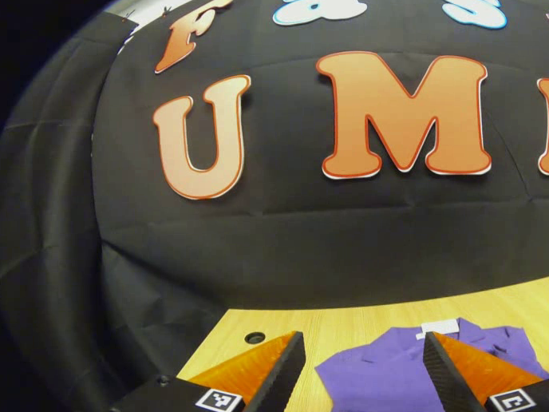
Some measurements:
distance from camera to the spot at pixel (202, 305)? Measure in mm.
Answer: Roughly 791 mm from the viewpoint.
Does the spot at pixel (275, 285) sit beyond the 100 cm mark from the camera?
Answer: No
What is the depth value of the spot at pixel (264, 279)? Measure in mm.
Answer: The depth is 693 mm.
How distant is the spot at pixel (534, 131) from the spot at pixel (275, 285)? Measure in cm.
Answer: approx 83.6 cm
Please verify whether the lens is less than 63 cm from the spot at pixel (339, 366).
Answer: Yes
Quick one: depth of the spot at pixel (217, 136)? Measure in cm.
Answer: Depth: 61.5 cm.
